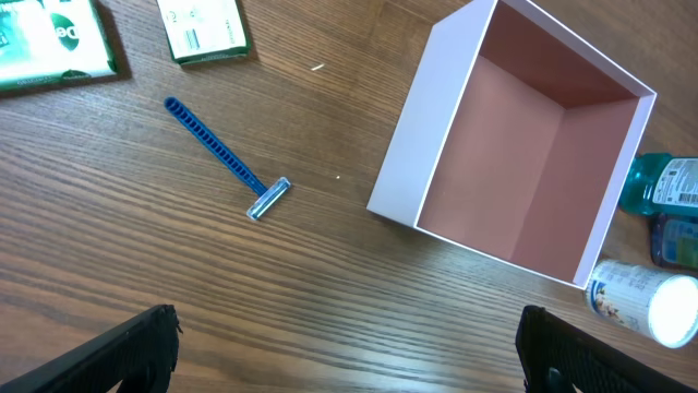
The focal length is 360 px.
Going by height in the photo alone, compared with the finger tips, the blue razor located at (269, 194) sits higher.
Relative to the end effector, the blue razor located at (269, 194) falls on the left.
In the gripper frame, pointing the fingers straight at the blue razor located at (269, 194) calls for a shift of 7 centimeters left and 6 centimeters down.
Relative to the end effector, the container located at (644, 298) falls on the right.
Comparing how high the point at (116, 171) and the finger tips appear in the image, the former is higher.
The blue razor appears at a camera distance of 30 centimeters.
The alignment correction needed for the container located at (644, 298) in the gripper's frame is 32 centimeters right and 19 centimeters down.
